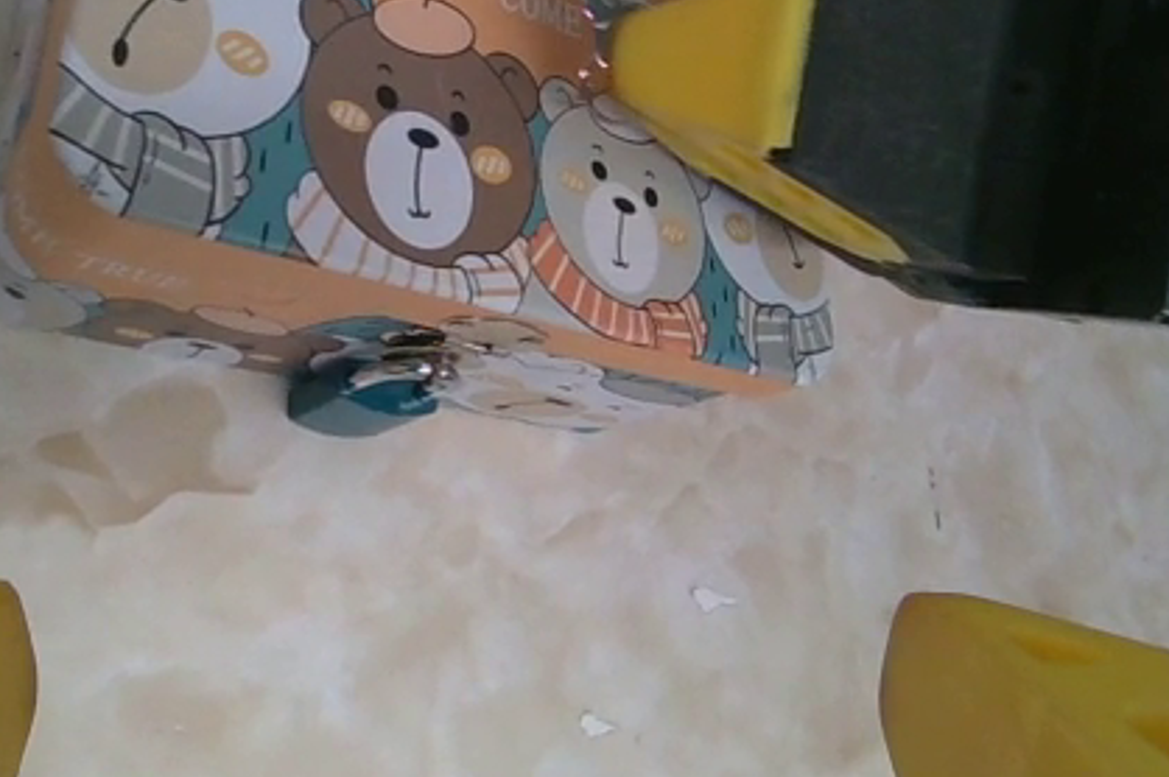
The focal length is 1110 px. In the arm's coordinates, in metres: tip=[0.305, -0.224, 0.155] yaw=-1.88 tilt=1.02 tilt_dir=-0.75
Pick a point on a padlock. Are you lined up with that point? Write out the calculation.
Padlock: pixel (370, 381)
Going straight down, the gripper lands at: (7, 689)
Gap right in the picture ≈ 0.053 m
Gap up in the picture ≈ 0.060 m
Picture right, in the arm's axes = (cos(yaw), sin(yaw)) = (cos(-1.88), sin(-1.88)) = (-0.304, -0.953)
Picture up, in the arm's axes = (-sin(yaw), cos(yaw)) = (0.953, -0.304)
Move = gap right × picture right + gap up × picture up = 0.053 × (-0.304, -0.953) + 0.060 × (0.953, -0.304) = (0.041, -0.069) m
New position = tip + move = (0.305, -0.224) + (0.041, -0.069) = (0.346, -0.293) m
Distance to move = √(0.041² + (-0.069)²) = 0.080 m
Lined up (within 0.02 m)? 0.080 ≥ 0.02, so no
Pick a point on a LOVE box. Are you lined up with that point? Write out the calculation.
LOVE box: pixel (387, 40)
Going straight down, the gripper lands at: (7, 689)
Gap right in the picture ≈ 0.029 m
Gap up in the picture ≈ 0.109 m
Picture right, in the arm's axes = (cos(yaw), sin(yaw)) = (cos(-1.88), sin(-1.88)) = (-0.304, -0.953)
Picture up, in the arm's axes = (-sin(yaw), cos(yaw)) = (0.953, -0.304)
Move = gap right × picture right + gap up × picture up = 0.029 × (-0.304, -0.953) + 0.109 × (0.953, -0.304) = (0.095, -0.061) m
New position = tip + move = (0.305, -0.224) + (0.095, -0.061) = (0.400, -0.285) m
Distance to move = √(0.095² + (-0.061)²) = 0.113 m
Lined up (within 0.02 m)? 0.113 ≥ 0.02, so no
